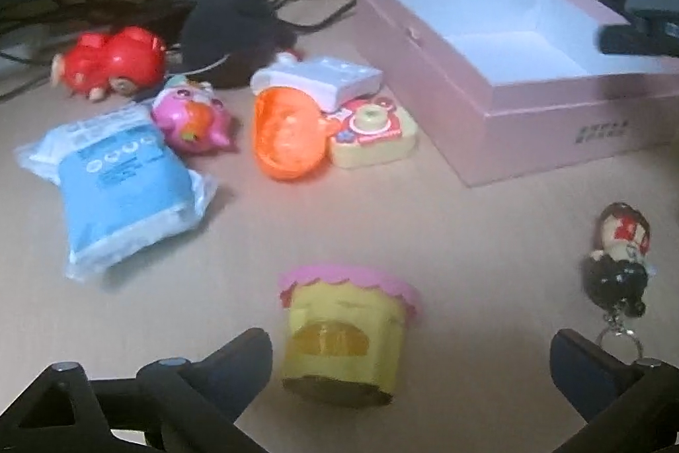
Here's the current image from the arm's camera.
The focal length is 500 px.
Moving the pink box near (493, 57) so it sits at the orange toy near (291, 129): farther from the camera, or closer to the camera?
Closer

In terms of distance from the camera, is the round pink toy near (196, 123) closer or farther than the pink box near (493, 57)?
Closer

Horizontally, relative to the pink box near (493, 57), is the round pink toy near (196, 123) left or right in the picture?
Left

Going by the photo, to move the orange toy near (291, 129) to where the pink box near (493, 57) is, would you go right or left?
Right

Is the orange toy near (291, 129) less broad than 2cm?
No

